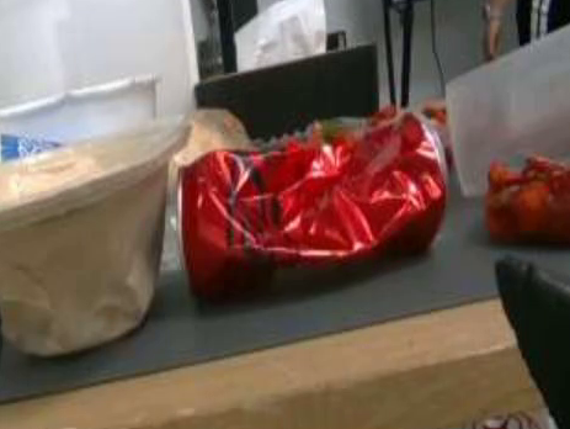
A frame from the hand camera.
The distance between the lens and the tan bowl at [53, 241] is 8.8 inches.
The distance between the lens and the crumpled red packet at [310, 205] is 12.2 inches.
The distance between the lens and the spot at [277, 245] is 11.1 inches.
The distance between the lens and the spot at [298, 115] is 29.4 inches.
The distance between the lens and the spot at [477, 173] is 14.9 inches.
